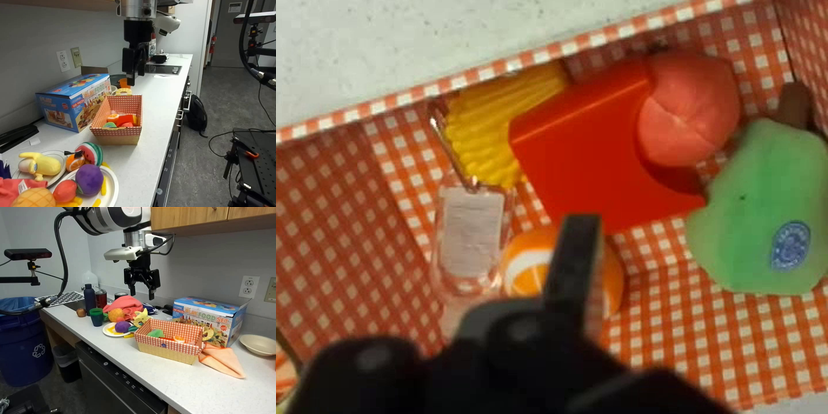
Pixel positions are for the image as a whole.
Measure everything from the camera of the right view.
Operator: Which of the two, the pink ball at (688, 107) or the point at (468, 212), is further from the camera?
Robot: The point at (468, 212).
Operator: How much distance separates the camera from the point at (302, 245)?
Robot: About 40.2 cm.
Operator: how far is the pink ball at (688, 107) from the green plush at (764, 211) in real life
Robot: About 5.9 cm.
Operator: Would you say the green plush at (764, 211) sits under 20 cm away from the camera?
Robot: No.
